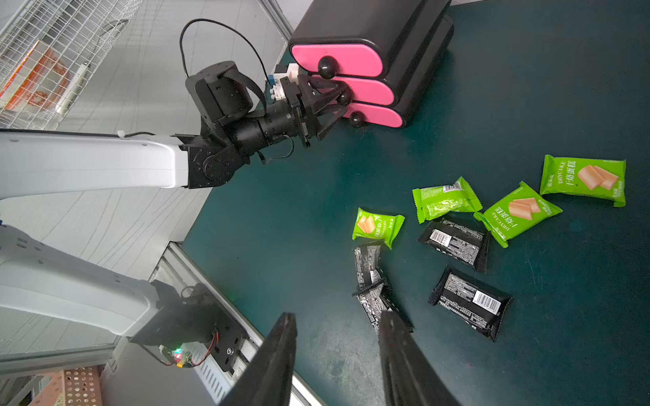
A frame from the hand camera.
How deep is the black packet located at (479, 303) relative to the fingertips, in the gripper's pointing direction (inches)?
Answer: roughly 5.4 in
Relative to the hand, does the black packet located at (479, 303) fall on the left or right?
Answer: right
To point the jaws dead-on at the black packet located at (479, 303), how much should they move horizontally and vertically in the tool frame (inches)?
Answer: right 7.2 in, down 5.8 in
